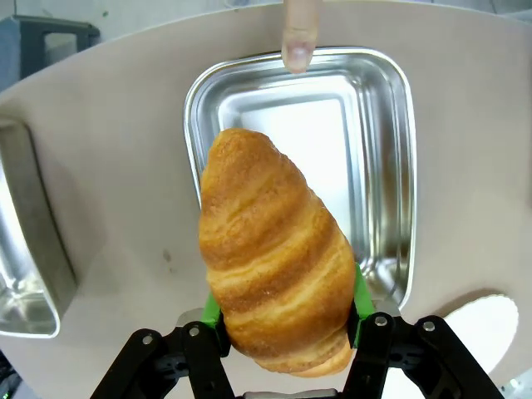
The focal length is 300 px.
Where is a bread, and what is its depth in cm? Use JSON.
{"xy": [278, 253], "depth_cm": 10.3}
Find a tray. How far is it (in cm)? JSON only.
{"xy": [341, 116], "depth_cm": 20.5}
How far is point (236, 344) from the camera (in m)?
0.111
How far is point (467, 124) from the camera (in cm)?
21.7
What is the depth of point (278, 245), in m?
0.103
